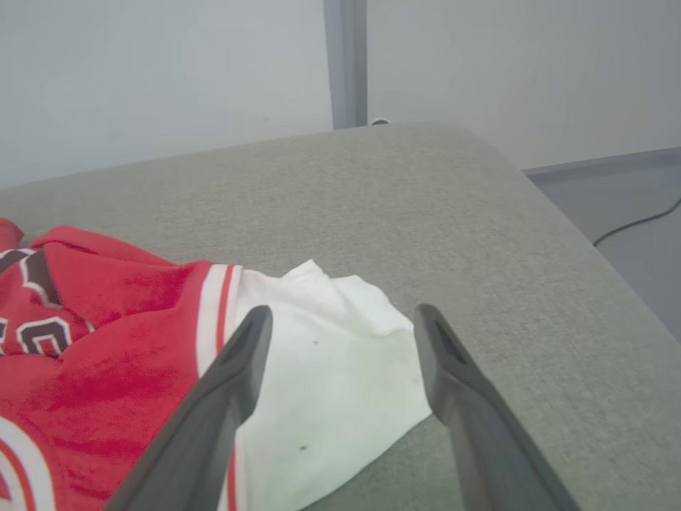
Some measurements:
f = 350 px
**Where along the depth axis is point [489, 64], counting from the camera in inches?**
23.3 inches

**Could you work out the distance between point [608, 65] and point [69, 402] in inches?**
35.8 inches

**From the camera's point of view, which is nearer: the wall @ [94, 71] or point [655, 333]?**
Point [655, 333]

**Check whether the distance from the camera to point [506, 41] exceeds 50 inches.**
No

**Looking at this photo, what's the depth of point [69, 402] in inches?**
6.7 inches

